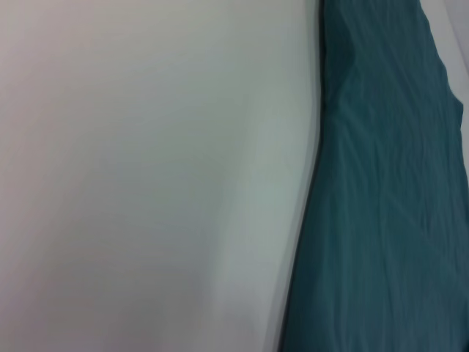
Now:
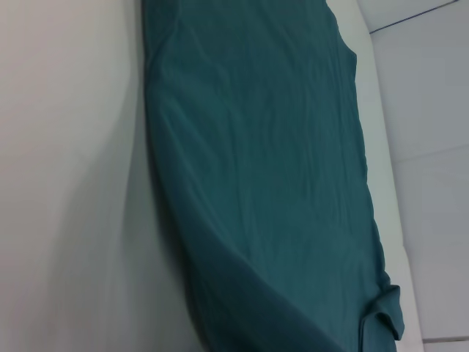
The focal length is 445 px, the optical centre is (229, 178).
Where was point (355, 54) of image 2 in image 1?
[461, 104]
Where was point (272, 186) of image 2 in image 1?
[400, 212]
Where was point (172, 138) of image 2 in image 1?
[342, 156]
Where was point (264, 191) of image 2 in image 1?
[395, 215]
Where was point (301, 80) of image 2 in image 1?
[419, 122]
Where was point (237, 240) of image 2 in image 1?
[378, 251]
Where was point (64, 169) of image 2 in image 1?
[282, 167]
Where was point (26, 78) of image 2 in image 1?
[265, 100]
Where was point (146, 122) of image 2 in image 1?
[322, 142]
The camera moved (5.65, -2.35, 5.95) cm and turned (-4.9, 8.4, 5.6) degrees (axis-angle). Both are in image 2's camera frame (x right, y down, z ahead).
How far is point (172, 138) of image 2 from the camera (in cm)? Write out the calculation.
In image 1: (342, 156)
Lens distortion: small
Corrected for the turn = (342, 156) rotated by (4.9, -8.4, -5.6) degrees = (271, 111)
Parallax in x = 271 - 172 = 99 px
Pixels from centre = 271 - 229 = 42 px
Depth = (focal length * move right - pixels from centre * move ahead) / parallax = (445 * 5.65 - 42 * 5.95) / 99 = (2514.25 - 249.9) / 99 = 2264.35 / 99 = 22.9 cm
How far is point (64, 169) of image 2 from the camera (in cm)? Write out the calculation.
In image 1: (282, 167)
Lens distortion: small
Corrected for the turn = (282, 167) rotated by (4.9, -8.4, -5.6) degrees = (214, 127)
Parallax in x = 214 - 64 = 150 px
Pixels from centre = 214 - 229 = -15 px
Depth = (focal length * move right - pixels from centre * move ahead) / parallax = (445 * 5.65 - (-15) * 5.95) / 150 = (2514.25 - (-89.25)) / 150 = 2603.5 / 150 = 17.4 cm
